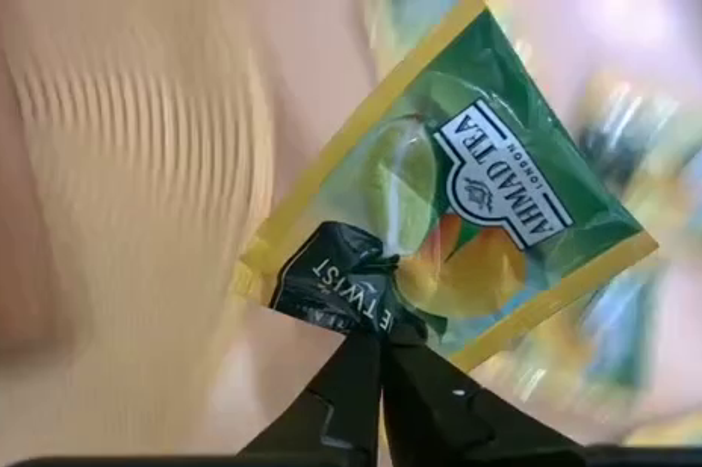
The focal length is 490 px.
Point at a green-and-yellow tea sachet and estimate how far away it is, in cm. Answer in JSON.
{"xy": [450, 227], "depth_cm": 10.5}
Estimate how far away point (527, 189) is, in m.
0.101
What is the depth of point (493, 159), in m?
0.101
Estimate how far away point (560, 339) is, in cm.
18.8
